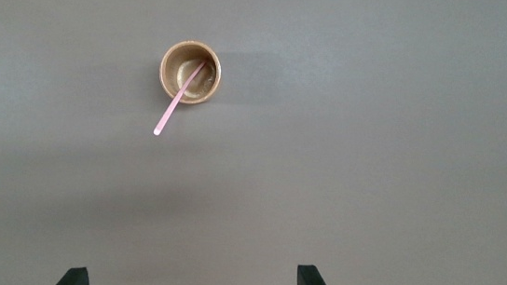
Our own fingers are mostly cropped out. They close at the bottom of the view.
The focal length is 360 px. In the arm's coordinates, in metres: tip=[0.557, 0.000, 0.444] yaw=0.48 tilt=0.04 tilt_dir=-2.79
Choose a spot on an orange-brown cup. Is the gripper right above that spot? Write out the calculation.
Orange-brown cup: at (184, 56)
Where the gripper would land: (219, 149)
Offset right in the picture ≈ -0.047 m
Offset up in the picture ≈ 0.143 m
Picture right, in the arm's axes = (cos(yaw), sin(yaw)) = (cos(0.48), sin(0.48)) = (0.887, 0.462)
Picture up, in the arm's axes = (-sin(yaw), cos(yaw)) = (-0.462, 0.887)
Move = offset right * picture right + offset up * picture up = -0.047 * (0.887, 0.462) + 0.143 * (-0.462, 0.887) = (-0.108, 0.105) m
Target = tip + move = (0.557, 0.000) + (-0.108, 0.105) = (0.449, 0.105) m
Distance to move = sqrt((-0.108)^2 + 0.105^2) = 0.151 m
Lined up (within 0.02 m)? 0.151 >= 0.02, so no
